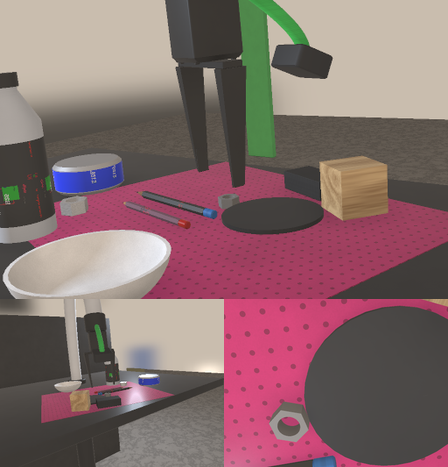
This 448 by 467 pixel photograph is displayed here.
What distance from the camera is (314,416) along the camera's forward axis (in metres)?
0.142

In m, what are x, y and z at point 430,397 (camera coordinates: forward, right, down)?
(0.138, 0.052, 0.008)

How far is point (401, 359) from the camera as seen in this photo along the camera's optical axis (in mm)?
129

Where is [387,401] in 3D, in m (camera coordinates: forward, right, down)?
(0.139, 0.028, 0.010)

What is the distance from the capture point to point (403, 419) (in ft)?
0.472

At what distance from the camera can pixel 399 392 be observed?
0.136 m

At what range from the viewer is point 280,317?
0.122 metres

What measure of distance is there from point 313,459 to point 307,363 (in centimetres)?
6.5

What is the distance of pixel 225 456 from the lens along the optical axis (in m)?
0.157

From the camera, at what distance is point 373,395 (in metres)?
0.137

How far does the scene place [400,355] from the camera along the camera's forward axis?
12.8cm

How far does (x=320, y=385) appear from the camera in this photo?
0.439ft

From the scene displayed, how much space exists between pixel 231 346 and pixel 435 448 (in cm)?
13.2

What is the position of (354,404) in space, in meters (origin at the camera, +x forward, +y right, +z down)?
(0.139, 0.010, 0.012)
